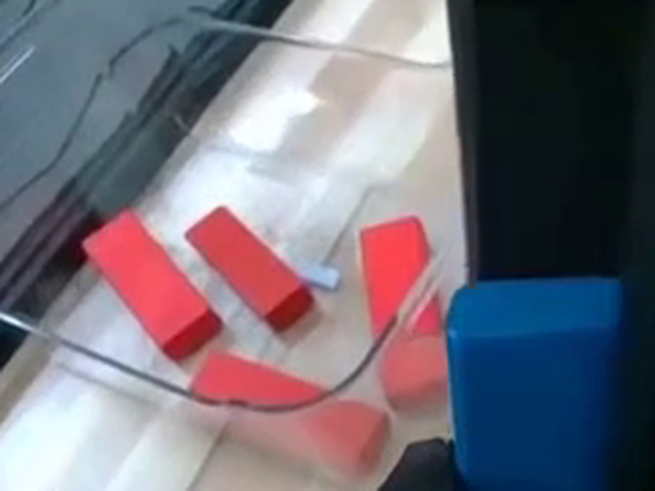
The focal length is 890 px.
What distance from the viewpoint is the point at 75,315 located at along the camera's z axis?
47.8cm

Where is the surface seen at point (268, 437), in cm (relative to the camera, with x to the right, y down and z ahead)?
(-2.3, 8.1, 38.2)

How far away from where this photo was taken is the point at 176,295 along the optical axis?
0.438 meters

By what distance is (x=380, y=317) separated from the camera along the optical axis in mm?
388

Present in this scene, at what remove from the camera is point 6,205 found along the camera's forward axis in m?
0.476

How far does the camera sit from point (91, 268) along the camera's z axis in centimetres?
49.2

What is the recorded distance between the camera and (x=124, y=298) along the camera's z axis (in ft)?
1.471

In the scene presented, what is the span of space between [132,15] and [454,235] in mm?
1985

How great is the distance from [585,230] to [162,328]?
0.343 metres

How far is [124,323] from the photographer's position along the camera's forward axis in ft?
1.522

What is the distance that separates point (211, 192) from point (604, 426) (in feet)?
1.404

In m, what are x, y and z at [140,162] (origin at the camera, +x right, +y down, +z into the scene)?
(-0.097, -0.044, 0.521)

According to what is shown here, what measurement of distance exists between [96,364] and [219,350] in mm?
65

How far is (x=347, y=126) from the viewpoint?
49.6cm

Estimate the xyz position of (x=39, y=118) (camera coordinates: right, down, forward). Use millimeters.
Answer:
(-137, -61, 484)

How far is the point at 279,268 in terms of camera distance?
0.426 meters

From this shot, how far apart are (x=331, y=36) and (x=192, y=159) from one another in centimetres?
11.1

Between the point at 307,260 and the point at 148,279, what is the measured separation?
75 millimetres
